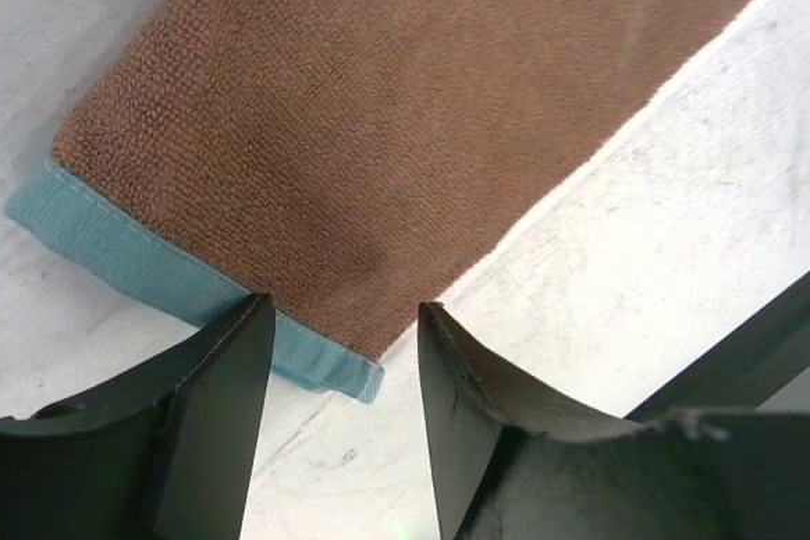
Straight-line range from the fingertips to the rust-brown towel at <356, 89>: 6 centimetres.
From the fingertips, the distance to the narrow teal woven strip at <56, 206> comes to 7 centimetres.
